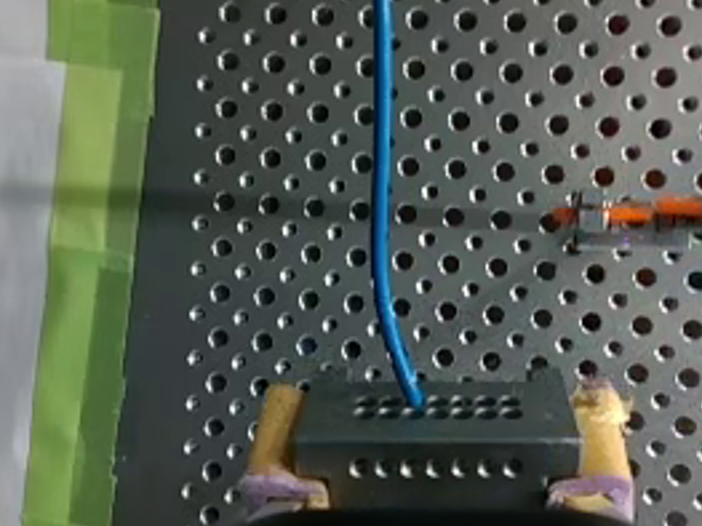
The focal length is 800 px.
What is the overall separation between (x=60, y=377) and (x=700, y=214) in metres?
0.29

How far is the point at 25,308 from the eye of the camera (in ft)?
1.22

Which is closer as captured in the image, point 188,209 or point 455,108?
point 455,108

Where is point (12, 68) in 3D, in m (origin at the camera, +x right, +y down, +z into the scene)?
(-0.145, -0.083, 0.368)

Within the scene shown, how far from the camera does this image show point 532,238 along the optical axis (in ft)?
1.04

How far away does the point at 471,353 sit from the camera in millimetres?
326

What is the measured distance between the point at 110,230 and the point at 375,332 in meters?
0.12

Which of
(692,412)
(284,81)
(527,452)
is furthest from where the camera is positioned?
(284,81)

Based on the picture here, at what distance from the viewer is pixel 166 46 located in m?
0.35

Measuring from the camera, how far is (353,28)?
33.3 cm

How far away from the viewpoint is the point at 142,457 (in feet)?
1.19

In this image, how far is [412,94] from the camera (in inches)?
12.90

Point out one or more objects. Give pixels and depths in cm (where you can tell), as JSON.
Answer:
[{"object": "dark connector", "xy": [431, 439], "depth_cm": 10.5}, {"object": "blue cable", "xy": [380, 198]}, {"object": "post", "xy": [665, 212]}]

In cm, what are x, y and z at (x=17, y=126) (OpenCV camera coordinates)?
(-14.3, -5.8, 36.9)

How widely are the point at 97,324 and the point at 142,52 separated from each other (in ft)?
0.39

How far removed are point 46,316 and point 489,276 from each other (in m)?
0.20

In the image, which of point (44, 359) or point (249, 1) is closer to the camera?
point (249, 1)

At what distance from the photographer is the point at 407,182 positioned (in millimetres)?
329
